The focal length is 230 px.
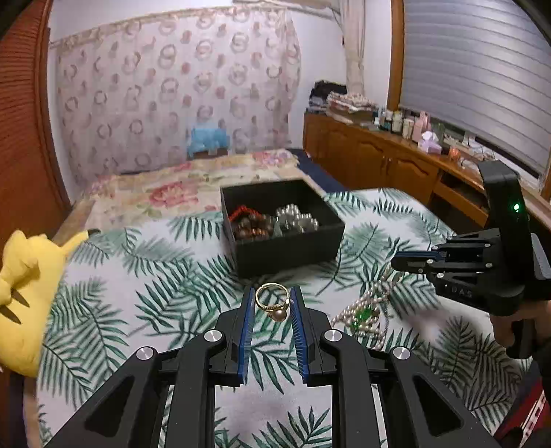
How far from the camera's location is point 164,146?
70.17 inches

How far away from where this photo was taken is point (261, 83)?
179.8 cm

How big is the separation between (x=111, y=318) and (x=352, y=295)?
0.277 m

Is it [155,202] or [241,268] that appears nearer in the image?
[241,268]

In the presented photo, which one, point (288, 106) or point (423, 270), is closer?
point (423, 270)

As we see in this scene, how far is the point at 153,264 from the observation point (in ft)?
0.847

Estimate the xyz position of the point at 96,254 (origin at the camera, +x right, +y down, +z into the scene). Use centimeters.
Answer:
(-27.6, 4.2, 26.3)

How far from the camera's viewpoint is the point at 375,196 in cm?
43.7

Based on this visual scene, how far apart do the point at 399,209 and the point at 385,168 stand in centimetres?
115.1

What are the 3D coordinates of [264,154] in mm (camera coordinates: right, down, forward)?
(-72, -471, 1477)

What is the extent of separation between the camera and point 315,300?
0.231 m

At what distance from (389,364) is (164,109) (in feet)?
6.986

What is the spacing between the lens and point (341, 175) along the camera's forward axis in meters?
1.857

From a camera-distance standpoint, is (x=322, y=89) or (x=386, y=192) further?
(x=322, y=89)

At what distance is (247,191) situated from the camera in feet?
1.069

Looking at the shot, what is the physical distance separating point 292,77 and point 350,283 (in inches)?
86.32

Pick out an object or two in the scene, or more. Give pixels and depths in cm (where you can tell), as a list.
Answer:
- necklace (365,312)
- wooden cabinet (383,160): 137.2 cm
- pearl (272,302)
- yellow plush toy (21,299)
- palm-leaf cloth (145,280): 23.6 cm
- black jewelry box (284,251): 24.3 cm

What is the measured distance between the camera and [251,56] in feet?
5.330
